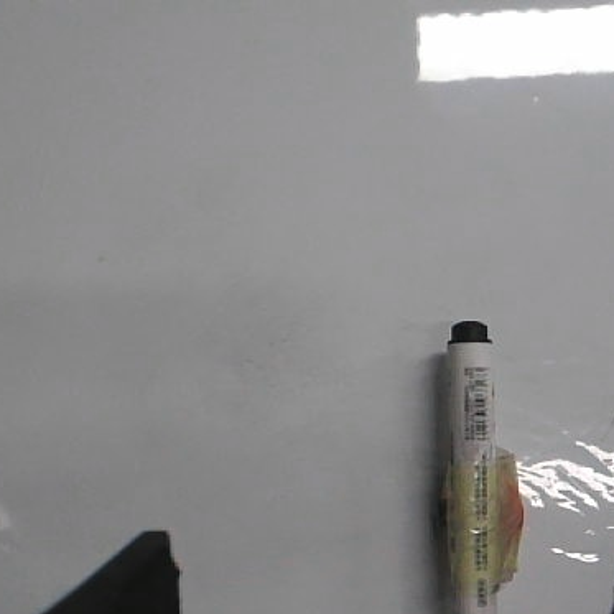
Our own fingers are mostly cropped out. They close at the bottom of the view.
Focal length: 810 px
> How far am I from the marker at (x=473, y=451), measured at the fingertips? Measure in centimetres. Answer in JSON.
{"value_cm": 15.6}
